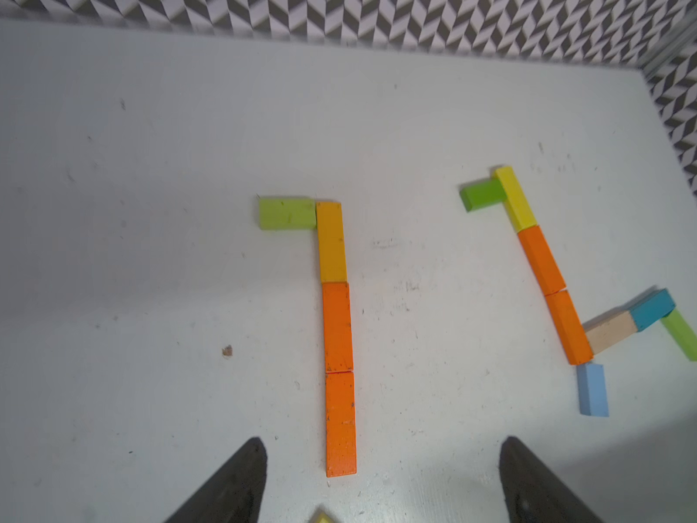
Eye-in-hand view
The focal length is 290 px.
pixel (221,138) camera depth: 36 centimeters
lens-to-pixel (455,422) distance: 31 centimeters
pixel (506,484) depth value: 8 centimeters
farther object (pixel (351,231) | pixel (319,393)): pixel (351,231)
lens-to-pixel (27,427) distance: 25 centimeters
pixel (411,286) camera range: 34 centimeters
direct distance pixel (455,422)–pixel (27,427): 39 centimeters
